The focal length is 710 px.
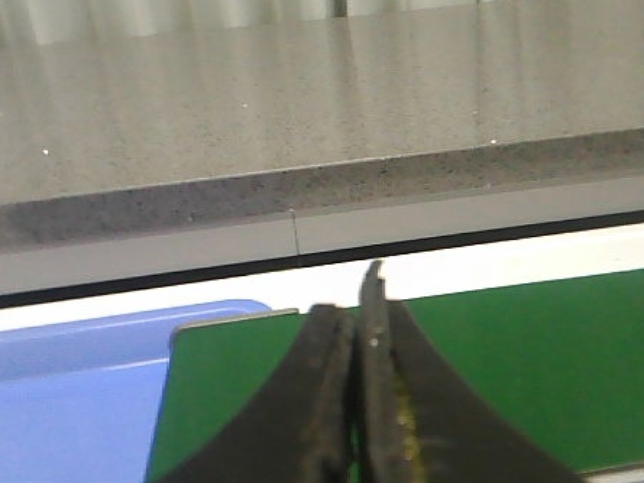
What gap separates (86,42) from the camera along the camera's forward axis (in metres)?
1.114

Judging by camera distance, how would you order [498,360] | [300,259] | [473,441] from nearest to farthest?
1. [473,441]
2. [498,360]
3. [300,259]

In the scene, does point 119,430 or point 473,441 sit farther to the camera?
point 119,430

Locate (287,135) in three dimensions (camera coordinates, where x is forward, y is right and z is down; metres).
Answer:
(0.655, -0.032, -0.099)

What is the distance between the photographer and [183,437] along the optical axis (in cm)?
36.7

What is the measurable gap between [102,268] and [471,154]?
0.328 metres

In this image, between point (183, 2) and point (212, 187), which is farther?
point (183, 2)

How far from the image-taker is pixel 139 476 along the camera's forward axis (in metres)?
0.437

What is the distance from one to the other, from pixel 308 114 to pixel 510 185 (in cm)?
21.6

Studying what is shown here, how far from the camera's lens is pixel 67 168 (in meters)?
0.632

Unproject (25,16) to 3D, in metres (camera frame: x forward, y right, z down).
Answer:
(1.085, -0.450, -0.343)

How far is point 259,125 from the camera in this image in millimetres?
687

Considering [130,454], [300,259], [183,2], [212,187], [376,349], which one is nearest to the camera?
[376,349]

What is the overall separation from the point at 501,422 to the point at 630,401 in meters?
0.302

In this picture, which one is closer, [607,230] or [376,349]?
[376,349]

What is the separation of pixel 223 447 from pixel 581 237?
588 mm

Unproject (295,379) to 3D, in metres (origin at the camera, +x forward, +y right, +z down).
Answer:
(0.092, -0.003, 0.017)

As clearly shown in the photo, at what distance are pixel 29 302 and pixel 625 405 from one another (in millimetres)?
488

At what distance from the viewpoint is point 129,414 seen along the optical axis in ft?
1.592

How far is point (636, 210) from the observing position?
2.034 ft

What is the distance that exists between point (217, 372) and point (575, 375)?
0.192 meters

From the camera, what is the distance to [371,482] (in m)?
0.079

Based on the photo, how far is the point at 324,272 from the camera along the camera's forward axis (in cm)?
61.9
